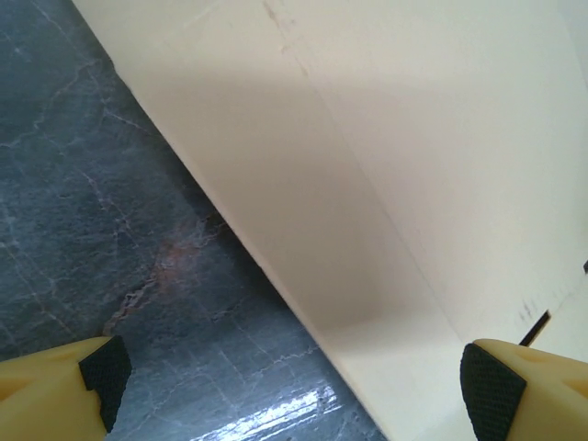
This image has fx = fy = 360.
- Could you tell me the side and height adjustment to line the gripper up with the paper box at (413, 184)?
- right: 4.5 cm and up: 2.5 cm
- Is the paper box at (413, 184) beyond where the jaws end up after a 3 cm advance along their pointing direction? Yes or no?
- yes
